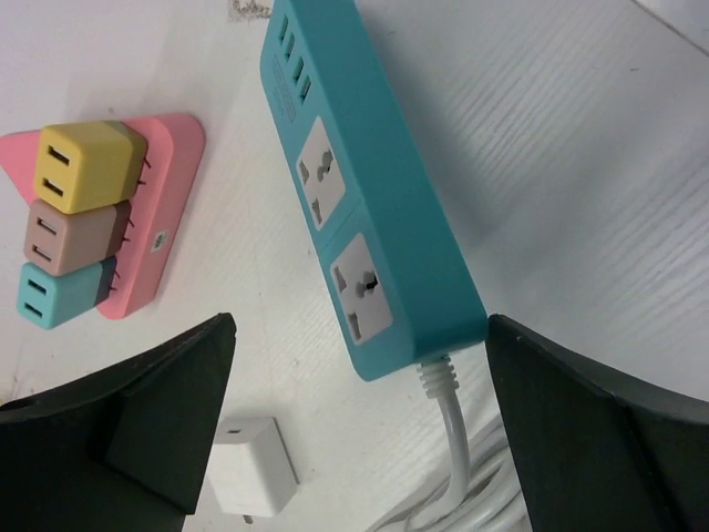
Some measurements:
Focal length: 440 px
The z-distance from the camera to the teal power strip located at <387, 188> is 146 mm.
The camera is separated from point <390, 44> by 206 mm.
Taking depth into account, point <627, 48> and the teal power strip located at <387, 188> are 116 mm apart.
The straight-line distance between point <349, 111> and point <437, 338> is 84 mm.
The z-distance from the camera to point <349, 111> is 153 mm.
